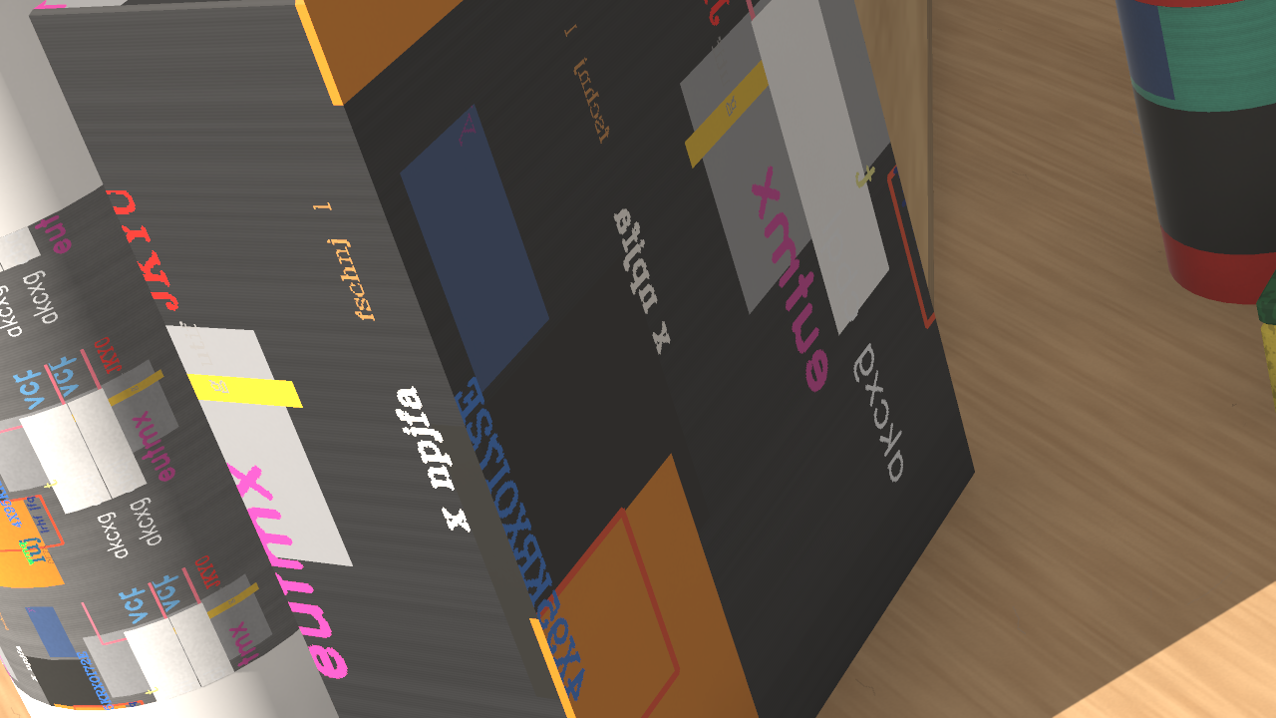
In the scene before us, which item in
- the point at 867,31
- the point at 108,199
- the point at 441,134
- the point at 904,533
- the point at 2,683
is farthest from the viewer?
the point at 867,31

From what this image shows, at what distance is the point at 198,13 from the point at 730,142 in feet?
0.431

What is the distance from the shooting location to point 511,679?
457 millimetres

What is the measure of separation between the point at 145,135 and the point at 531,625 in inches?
4.40

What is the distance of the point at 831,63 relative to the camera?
0.523 m

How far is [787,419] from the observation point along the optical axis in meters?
0.514

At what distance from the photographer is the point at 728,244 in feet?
1.611

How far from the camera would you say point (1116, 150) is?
711mm

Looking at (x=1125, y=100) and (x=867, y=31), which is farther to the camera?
(x=867, y=31)

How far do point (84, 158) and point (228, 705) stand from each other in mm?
131

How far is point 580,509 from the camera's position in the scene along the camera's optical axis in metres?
0.452

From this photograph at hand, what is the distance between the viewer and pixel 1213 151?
0.601 meters

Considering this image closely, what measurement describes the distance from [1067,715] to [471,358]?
16.6 centimetres

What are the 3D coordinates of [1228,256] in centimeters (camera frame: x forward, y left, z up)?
(61.7, -14.9, 2.6)

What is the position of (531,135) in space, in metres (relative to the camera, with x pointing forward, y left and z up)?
(0.433, 0.019, 0.040)

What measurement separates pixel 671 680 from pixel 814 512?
2.48 inches

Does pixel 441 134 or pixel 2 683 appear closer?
pixel 441 134

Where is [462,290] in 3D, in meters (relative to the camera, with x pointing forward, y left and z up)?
(0.418, 0.030, 0.012)

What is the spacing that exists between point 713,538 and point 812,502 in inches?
1.61

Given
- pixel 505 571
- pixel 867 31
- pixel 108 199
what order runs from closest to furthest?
1. pixel 505 571
2. pixel 108 199
3. pixel 867 31

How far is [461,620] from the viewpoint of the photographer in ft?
1.489

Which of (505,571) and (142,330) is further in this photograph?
(142,330)

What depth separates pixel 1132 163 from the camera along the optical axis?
702mm
